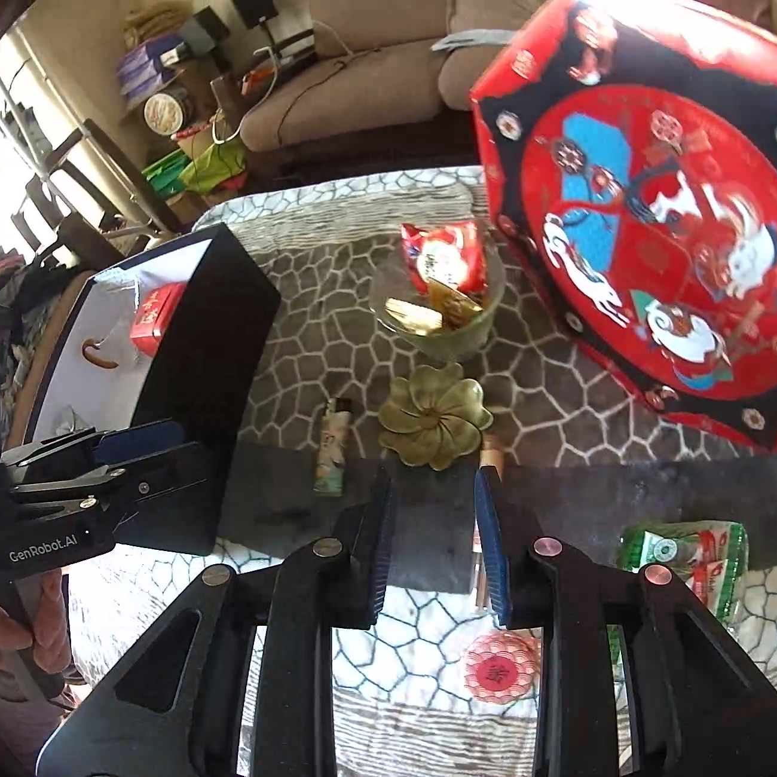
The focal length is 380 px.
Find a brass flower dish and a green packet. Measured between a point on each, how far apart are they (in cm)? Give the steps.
Brass flower dish: at (434, 413), depth ~ 28.8 cm
Green packet: at (693, 553), depth ~ 18.3 cm
Gap in the image plane ~ 19.1 cm
Depth gap = 28.8 - 18.3 = 10.5 cm
Total distance = sqrt(gap in the image plane**2 + depth gap**2) = sqrt(19.1**2 + 10.5**2) = 21.8 cm
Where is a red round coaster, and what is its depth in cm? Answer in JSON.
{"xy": [498, 667], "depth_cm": 17.1}
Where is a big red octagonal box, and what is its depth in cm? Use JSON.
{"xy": [687, 239], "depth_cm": 12.9}
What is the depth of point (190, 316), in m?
0.253
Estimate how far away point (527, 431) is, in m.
0.274
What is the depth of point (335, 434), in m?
0.294
